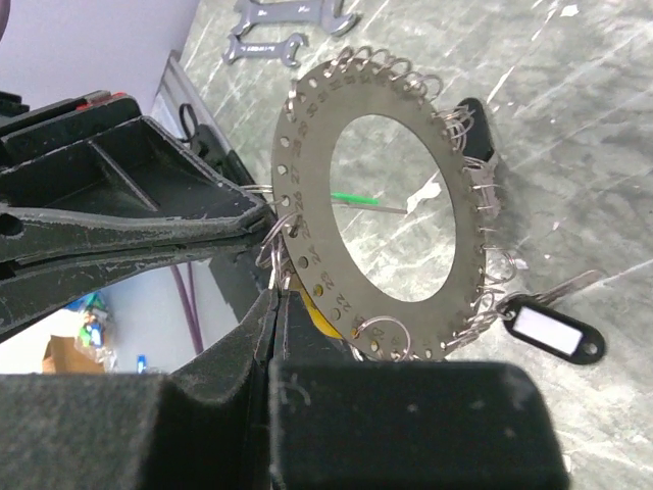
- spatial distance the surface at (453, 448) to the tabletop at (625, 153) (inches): 10
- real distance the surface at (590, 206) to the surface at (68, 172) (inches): 10
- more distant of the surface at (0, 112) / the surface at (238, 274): surface at (238, 274)
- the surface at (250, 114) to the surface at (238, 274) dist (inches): 7
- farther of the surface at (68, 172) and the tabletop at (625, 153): tabletop at (625, 153)
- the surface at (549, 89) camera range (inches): 10
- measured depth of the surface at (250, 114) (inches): 20
